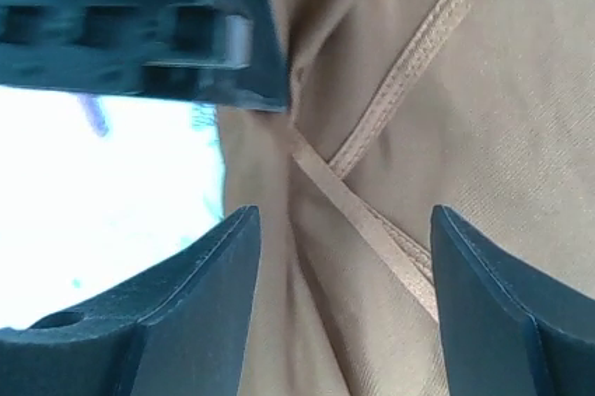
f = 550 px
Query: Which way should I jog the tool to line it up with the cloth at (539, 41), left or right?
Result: right
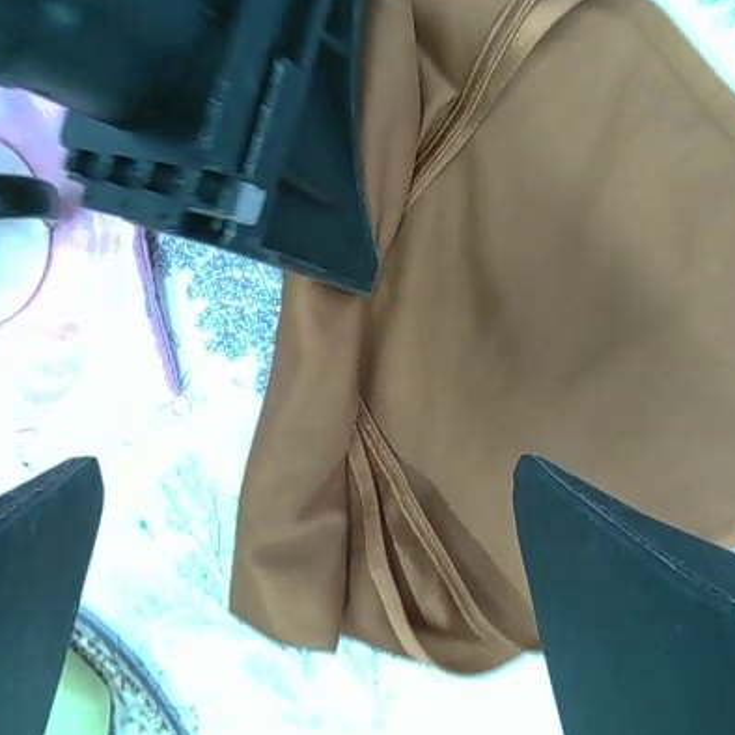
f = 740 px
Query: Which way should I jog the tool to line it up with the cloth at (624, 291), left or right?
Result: right
